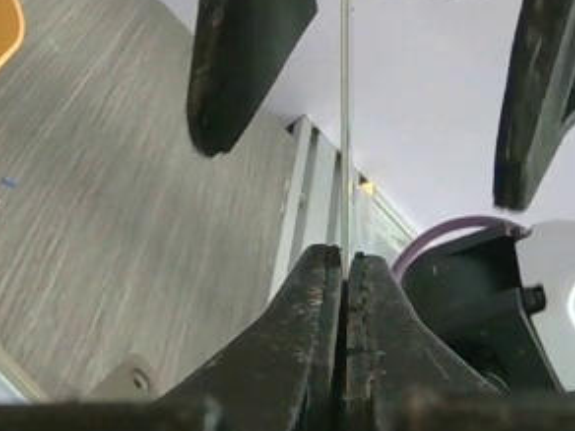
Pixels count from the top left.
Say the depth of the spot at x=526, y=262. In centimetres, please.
About 36.5 centimetres
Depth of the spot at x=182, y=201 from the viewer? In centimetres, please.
About 48.4 centimetres
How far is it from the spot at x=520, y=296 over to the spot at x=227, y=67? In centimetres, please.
About 22.5 centimetres
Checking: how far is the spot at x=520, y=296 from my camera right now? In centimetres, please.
About 35.0 centimetres
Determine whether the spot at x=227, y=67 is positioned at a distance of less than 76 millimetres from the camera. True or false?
False
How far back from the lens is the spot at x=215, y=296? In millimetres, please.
About 461 millimetres
